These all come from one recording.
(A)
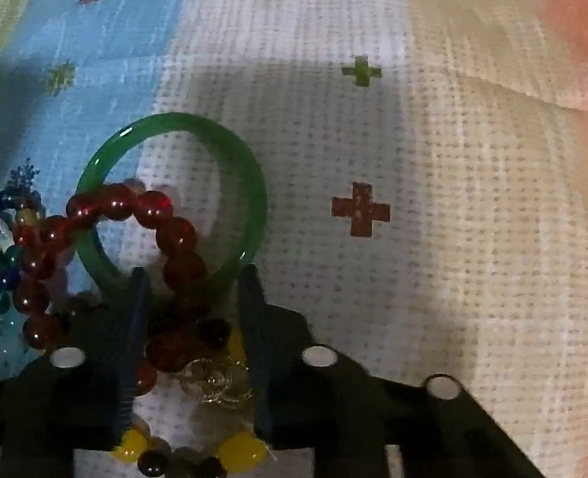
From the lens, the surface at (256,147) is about 15 cm away.
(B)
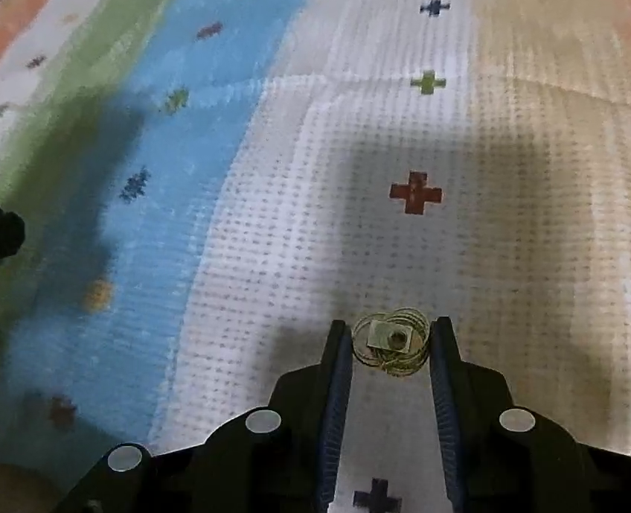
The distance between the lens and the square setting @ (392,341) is 12 cm.
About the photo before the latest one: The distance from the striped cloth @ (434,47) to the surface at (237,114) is 9 cm.
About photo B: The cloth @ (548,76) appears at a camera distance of 18 cm.
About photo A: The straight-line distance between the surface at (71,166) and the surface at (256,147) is 8 cm.
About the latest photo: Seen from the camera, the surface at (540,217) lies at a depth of 16 cm.
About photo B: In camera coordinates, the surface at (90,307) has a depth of 20 cm.
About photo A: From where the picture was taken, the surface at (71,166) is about 15 cm away.
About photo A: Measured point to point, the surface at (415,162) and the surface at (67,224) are 13 cm apart.
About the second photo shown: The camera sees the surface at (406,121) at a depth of 19 cm.
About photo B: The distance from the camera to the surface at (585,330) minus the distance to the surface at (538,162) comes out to -3 cm.
